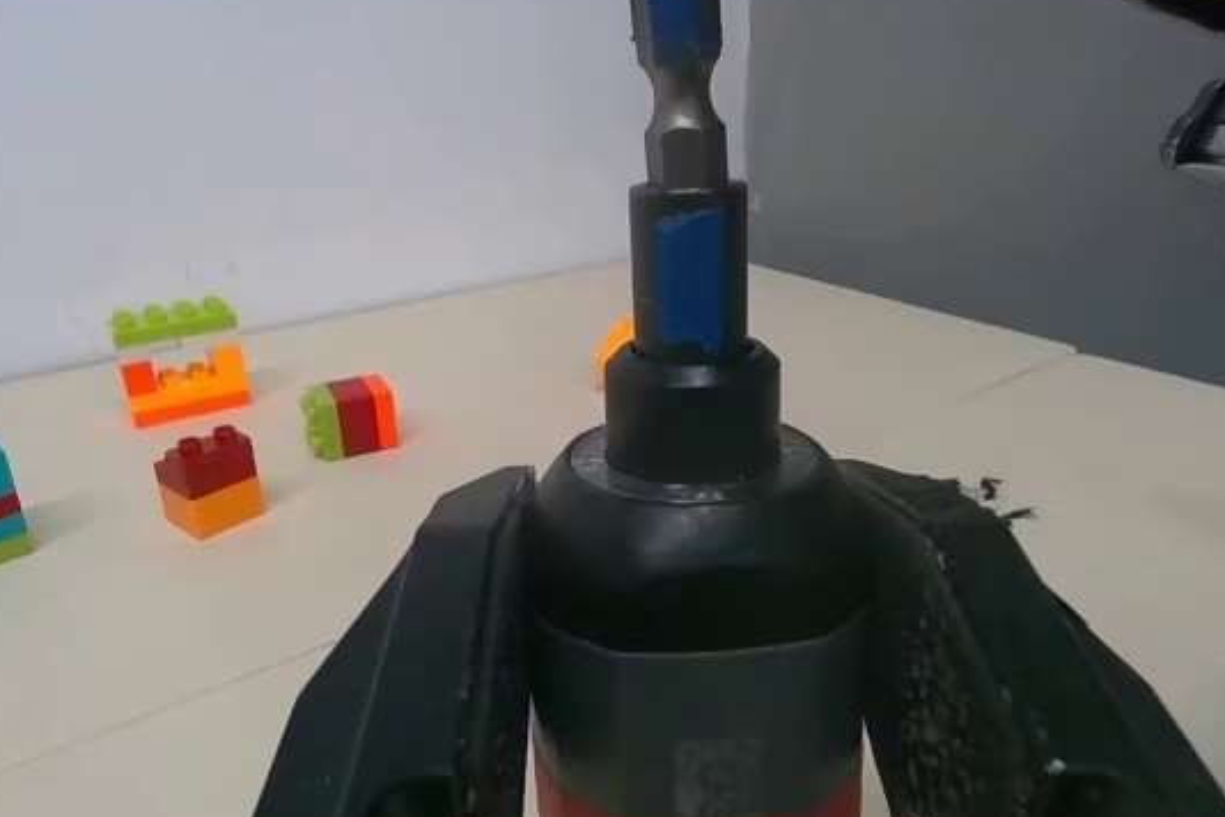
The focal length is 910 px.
- the orange-and-green block seen at column 349, row 414 - width: 1.7in
- the orange-and-green block seen at column 349, row 414 range from camera: 17.3in
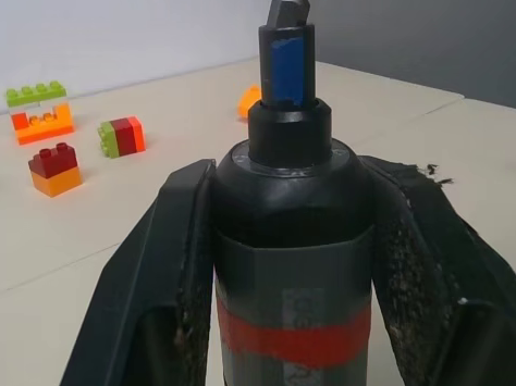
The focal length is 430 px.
- the orange-and-green block seen at column 121, row 134 range from camera: 17.3in
